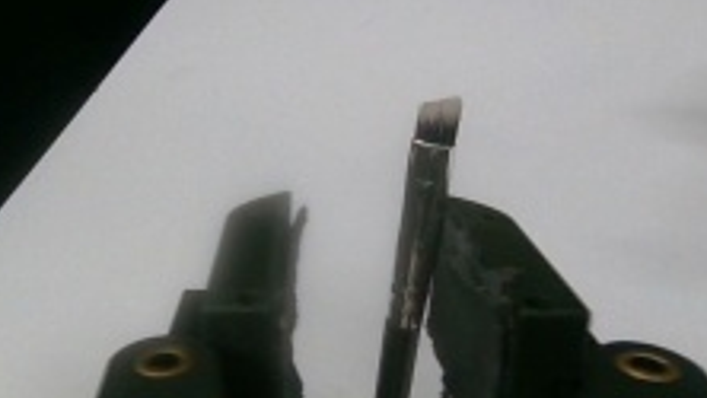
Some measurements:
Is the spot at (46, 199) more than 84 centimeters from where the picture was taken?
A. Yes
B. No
B. No
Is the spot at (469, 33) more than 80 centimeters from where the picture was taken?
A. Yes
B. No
B. No
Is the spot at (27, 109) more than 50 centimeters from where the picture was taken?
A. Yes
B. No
A. Yes
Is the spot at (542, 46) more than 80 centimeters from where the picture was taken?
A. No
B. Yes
A. No
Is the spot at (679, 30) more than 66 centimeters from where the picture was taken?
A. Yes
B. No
B. No
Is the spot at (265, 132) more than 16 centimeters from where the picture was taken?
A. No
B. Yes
B. Yes
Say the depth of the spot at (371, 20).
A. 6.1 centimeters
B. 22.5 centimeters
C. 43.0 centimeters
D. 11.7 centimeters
C. 43.0 centimeters
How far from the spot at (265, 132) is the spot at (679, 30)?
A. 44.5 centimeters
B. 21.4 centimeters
B. 21.4 centimeters
